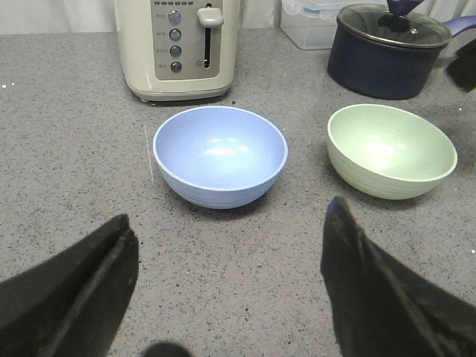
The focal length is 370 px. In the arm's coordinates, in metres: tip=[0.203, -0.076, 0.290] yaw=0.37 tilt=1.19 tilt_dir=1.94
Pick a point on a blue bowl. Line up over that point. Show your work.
Blue bowl: at (221, 155)
Spot straight below the gripper: below the picture
Error right in the picture ≈ -0.012 m
Error up in the picture ≈ 0.248 m
Picture right, in the arm's axes = (cos(yaw), sin(yaw)) = (cos(0.37), sin(0.37)) = (0.932, 0.362)
Picture up, in the arm's axes = (-sin(yaw), cos(yaw)) = (-0.362, 0.932)
Move = error right * picture right + error up * picture up = -0.012 * (0.932, 0.362) + 0.248 * (-0.362, 0.932) = (-0.101, 0.227) m
New position = tip + move = (0.203, -0.076) + (-0.101, 0.227) = (0.102, 0.151) m
Length of the move = sqrt((-0.101)^2 + 0.227^2) = 0.248 m
Already lined up (within 0.02 m)? 0.248 >= 0.02, so no
